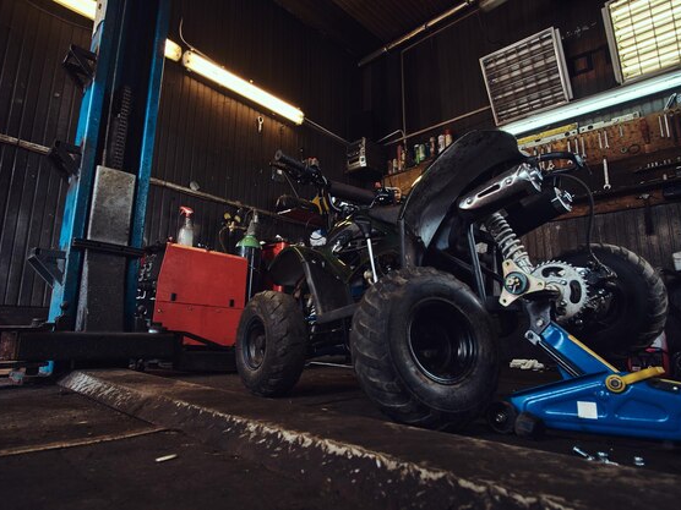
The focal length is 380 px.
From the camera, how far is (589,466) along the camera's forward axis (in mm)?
631

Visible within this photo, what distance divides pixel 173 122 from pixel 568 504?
5445mm

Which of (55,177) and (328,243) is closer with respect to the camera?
(328,243)

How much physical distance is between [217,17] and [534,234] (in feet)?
18.0

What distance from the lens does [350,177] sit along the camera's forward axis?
7.33 meters

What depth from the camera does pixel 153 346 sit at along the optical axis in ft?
7.40

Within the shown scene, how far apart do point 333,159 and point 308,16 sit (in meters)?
2.60

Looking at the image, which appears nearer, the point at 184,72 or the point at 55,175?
the point at 55,175

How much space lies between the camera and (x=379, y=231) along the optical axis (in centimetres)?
190

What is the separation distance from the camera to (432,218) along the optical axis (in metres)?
1.54

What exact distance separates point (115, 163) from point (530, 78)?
542cm

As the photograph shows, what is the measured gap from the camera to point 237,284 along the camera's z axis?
3772 millimetres

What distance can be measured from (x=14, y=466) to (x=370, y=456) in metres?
0.75

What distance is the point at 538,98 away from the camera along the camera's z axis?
5.40 m

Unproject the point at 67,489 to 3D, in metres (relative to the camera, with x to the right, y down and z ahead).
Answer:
(-0.49, 0.42, 0.68)

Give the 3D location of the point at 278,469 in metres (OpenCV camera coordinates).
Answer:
(-0.13, 0.45, 0.80)

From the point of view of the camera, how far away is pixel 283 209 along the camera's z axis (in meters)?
5.72

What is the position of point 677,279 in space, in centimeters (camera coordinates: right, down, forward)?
(344, 25, 397)

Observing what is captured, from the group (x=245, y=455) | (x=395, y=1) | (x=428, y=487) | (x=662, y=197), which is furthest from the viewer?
(x=395, y=1)

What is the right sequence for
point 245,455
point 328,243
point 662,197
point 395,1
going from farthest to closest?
1. point 395,1
2. point 662,197
3. point 328,243
4. point 245,455

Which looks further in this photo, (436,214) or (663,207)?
(663,207)

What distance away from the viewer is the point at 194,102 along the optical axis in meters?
5.18

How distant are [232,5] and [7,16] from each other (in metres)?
3.03
